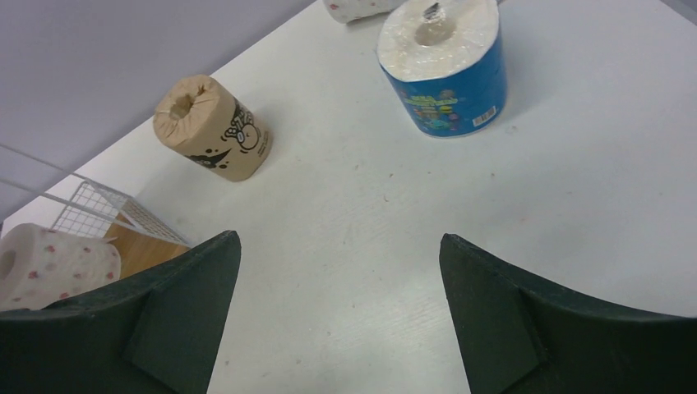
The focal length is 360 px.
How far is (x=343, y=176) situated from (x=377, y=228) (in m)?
0.083

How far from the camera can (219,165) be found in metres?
0.454

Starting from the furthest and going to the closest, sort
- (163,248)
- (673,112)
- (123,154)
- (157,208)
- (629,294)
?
1. (123,154)
2. (157,208)
3. (163,248)
4. (673,112)
5. (629,294)

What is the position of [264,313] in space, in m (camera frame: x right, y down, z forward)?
(-0.092, 0.133, 0.404)

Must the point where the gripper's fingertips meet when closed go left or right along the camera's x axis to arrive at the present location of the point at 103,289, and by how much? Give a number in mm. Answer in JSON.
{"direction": "left", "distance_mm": 57}

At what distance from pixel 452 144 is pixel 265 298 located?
27.0 cm

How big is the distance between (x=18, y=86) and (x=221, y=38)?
333mm

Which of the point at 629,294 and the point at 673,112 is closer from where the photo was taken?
the point at 629,294

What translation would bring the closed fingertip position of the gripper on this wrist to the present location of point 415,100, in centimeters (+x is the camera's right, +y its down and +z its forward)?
(6.9, -10.9, 18.6)

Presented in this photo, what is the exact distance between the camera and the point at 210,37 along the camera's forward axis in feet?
1.955

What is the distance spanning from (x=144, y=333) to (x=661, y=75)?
0.429 m

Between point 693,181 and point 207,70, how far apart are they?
67.4 cm

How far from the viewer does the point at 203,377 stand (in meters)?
0.112

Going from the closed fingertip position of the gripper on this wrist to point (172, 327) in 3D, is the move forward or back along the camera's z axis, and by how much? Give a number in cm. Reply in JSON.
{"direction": "back", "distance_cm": 5.8}

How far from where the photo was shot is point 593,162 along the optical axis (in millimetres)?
314

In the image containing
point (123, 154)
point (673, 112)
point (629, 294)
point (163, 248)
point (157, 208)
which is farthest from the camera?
point (123, 154)

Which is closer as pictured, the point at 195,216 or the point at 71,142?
the point at 195,216

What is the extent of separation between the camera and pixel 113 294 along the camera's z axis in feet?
0.267

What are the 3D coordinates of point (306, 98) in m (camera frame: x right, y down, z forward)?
(-0.055, -0.138, 0.505)

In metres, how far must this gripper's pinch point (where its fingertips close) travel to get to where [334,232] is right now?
0.255

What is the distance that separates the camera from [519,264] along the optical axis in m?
0.310

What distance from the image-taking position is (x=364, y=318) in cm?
35.2

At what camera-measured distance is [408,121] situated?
416mm

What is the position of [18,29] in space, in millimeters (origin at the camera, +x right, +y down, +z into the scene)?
(-472, -240, 509)

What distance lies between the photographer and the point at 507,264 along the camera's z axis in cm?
10.5

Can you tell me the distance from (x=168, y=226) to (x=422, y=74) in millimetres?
428
